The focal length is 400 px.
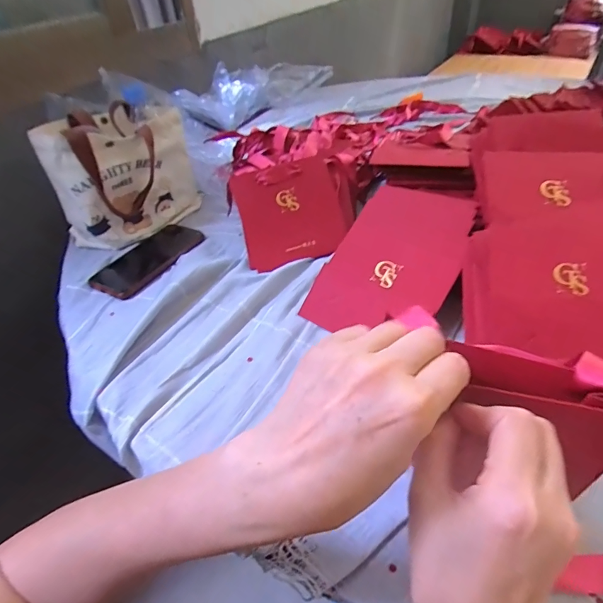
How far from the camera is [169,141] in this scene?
595mm

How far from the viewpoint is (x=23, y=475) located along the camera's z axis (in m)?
0.628

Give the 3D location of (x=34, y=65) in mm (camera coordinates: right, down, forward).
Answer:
(-431, -381, 639)

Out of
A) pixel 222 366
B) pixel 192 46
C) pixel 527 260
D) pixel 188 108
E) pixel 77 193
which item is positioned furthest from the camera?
pixel 192 46

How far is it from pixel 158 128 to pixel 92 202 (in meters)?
0.143

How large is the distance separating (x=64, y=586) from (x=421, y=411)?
8.91 inches

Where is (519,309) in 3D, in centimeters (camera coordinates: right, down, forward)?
(19.8, 0.7, 36.0)

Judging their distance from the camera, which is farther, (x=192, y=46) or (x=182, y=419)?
(x=192, y=46)

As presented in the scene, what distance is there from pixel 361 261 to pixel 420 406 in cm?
31.1

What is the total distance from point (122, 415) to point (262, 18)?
1.322m

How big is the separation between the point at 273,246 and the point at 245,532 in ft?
1.355

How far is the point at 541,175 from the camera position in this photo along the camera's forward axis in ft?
1.409

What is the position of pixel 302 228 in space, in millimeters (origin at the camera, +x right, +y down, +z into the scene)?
(1, -102, 553)

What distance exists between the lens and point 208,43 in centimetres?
99.1

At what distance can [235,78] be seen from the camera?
0.998m

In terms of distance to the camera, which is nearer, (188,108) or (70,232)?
(70,232)

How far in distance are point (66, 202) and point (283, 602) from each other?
101.9 centimetres

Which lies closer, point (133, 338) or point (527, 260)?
point (527, 260)

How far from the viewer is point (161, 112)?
0.607m

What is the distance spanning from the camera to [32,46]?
640mm

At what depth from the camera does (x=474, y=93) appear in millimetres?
1100

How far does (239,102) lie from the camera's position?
94.9 centimetres

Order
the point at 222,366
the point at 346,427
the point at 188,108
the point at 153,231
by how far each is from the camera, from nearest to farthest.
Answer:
the point at 346,427 < the point at 222,366 < the point at 153,231 < the point at 188,108
